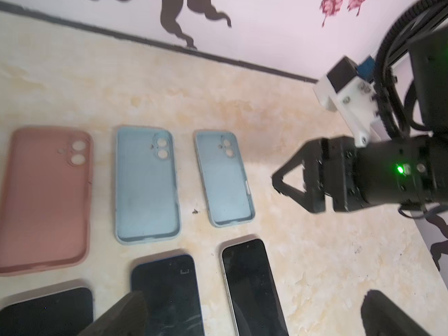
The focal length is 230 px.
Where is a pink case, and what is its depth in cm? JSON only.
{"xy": [44, 199], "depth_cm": 24.5}
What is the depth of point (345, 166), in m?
0.20
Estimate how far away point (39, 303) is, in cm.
20.8
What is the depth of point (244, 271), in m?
0.32
